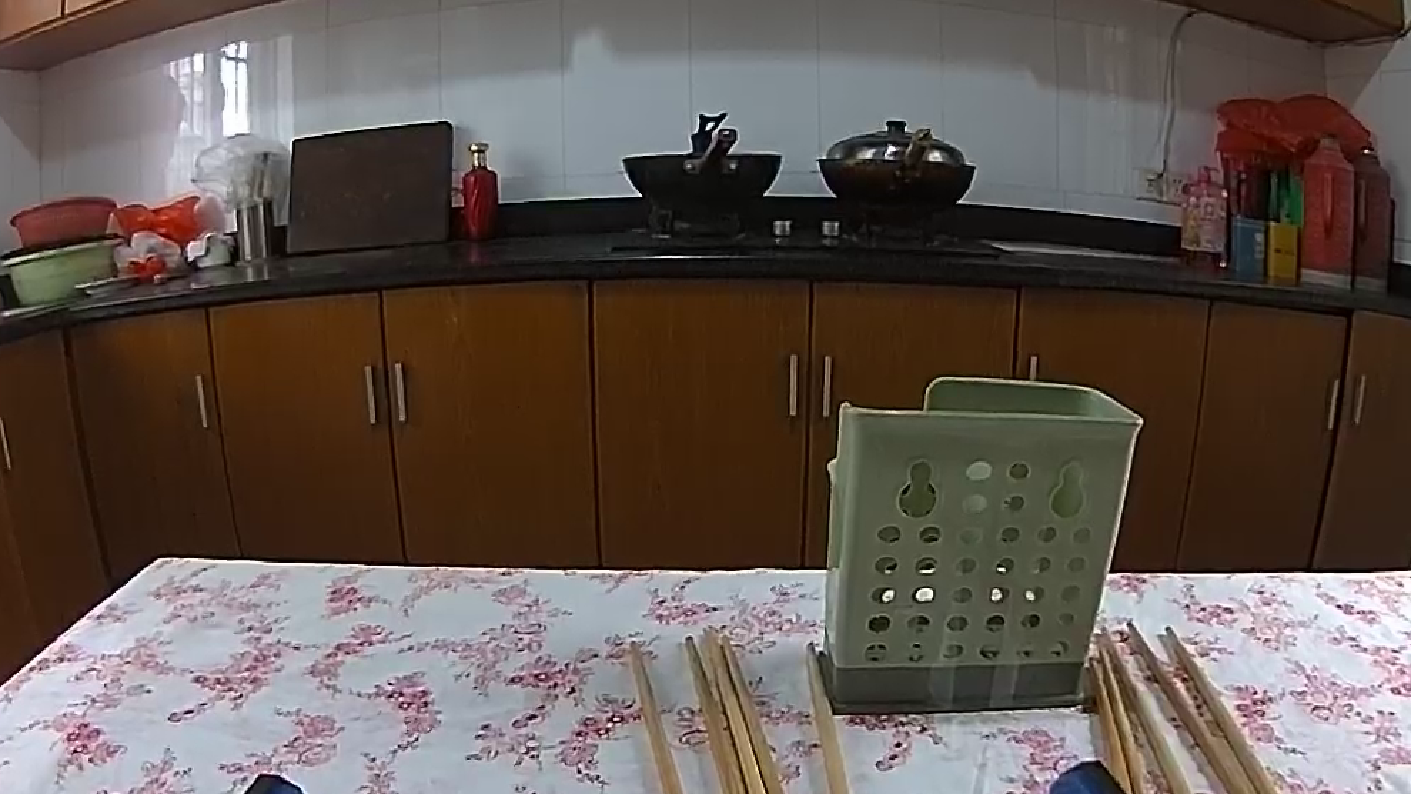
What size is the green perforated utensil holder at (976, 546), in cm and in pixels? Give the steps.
Actual size ≈ 15.4 cm
Edge pixels: (968, 710), (989, 378)
Apparent size = √((989 − 968)² + (710 − 378)²) = 333 px
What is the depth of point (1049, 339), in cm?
145.3
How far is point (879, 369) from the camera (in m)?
1.485
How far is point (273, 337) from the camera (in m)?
1.483
